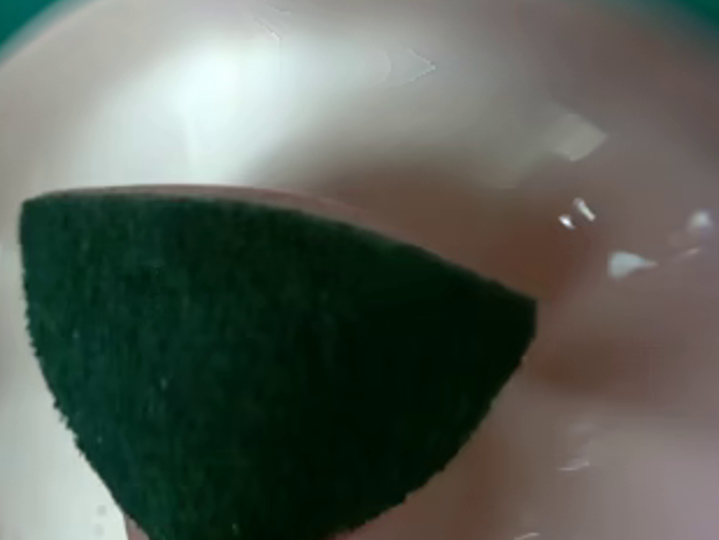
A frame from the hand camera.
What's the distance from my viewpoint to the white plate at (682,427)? 12.0 cm
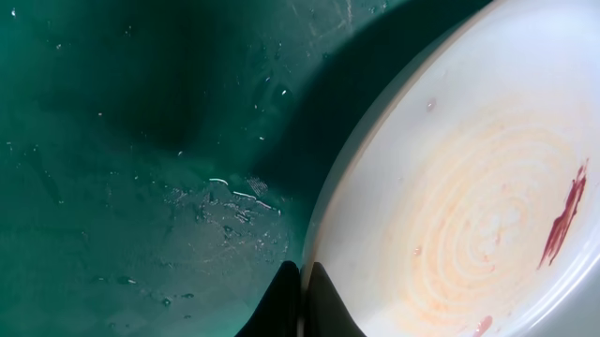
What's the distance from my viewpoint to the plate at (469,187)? 12.2 cm
